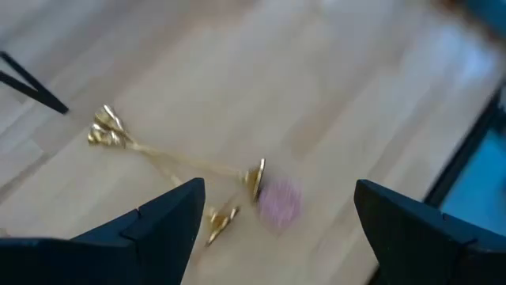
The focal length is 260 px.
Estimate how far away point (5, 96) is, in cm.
37.3
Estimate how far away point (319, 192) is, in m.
0.395
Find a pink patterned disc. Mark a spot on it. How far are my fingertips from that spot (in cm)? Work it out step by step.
Where the fingertips would meet: pixel (279, 189), depth ~ 11.0 cm
Pink patterned disc: pixel (280, 200), depth ~ 34.5 cm
Forward = object depth - fingertip depth = 34.5 - 11.0 = 23.5 cm
Right of the fingertips ~ 2.3 cm
Down from the fingertips ~ 5.6 cm
Distance = sqrt(forward**2 + right**2 + down**2) = sqrt(23.5**2 + 2.3**2 + 5.6**2) = 24.3 cm
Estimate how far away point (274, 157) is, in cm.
39.8
